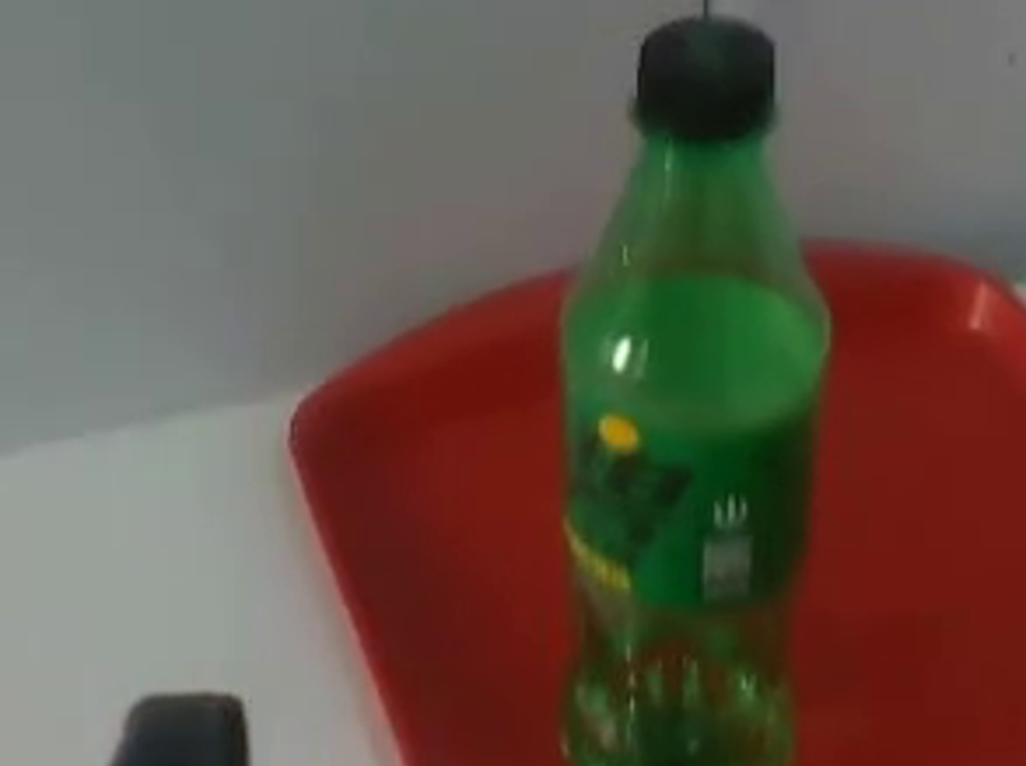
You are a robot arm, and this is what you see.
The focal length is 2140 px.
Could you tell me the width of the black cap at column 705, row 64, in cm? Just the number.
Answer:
2.7
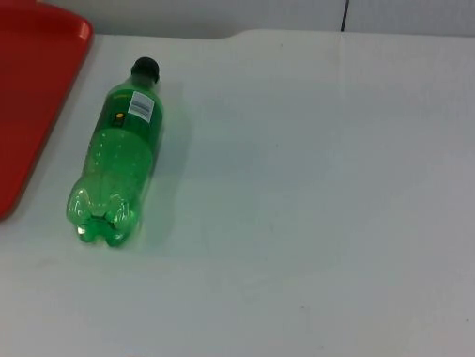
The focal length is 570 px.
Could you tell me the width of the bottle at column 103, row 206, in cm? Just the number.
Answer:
6.1
